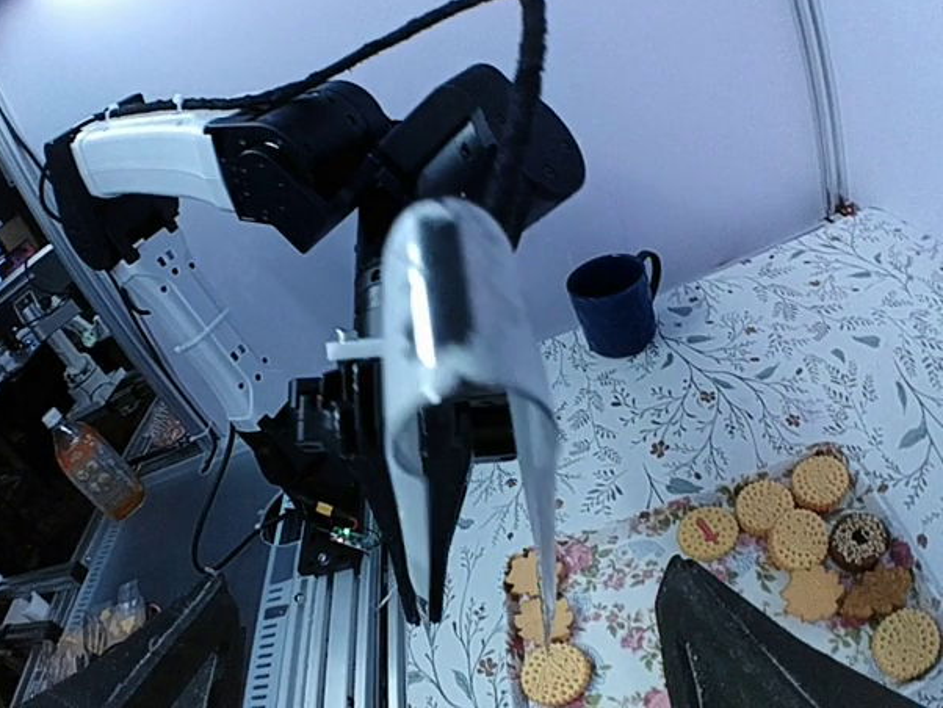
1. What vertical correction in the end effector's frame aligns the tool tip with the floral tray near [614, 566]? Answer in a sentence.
Shift 235 mm down.
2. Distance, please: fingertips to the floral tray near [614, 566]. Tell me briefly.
About 331 mm.
